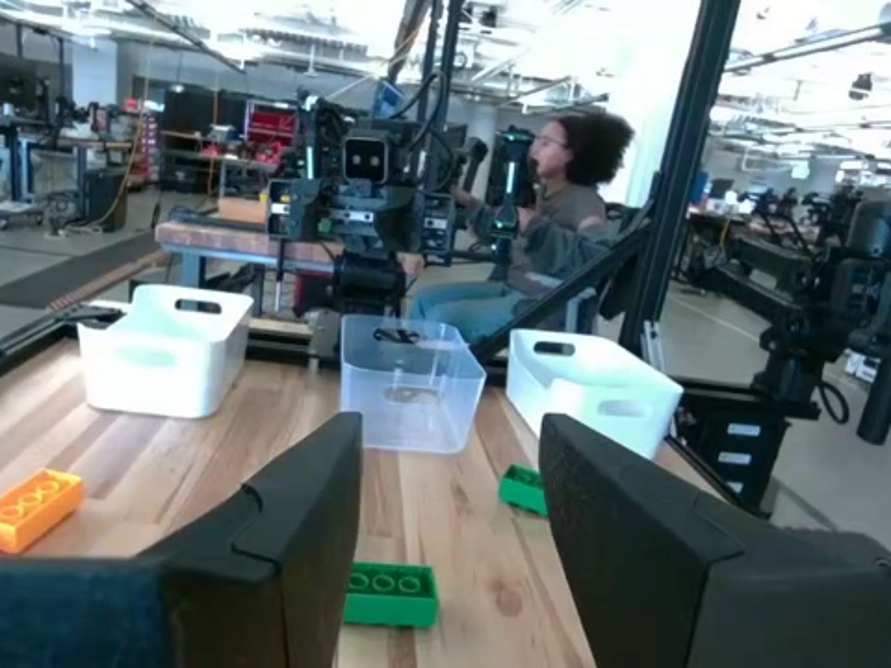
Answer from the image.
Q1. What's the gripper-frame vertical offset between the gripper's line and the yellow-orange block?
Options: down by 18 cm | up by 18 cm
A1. down by 18 cm

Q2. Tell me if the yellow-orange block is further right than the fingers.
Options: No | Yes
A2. No

